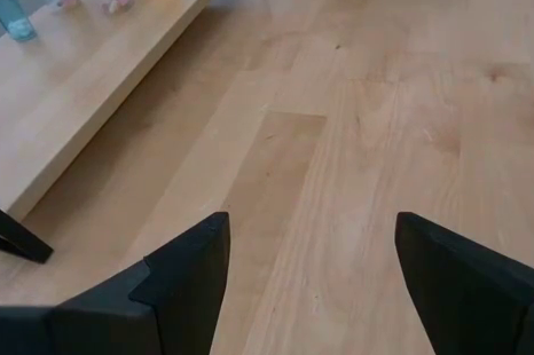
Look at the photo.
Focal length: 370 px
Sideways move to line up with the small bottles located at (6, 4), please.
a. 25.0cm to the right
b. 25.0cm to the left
b.
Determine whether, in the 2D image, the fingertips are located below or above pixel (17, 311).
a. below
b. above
b.
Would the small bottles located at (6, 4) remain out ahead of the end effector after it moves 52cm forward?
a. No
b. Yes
a.
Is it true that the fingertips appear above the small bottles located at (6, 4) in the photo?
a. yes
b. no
b.
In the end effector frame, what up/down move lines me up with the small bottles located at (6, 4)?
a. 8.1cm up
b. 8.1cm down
a.
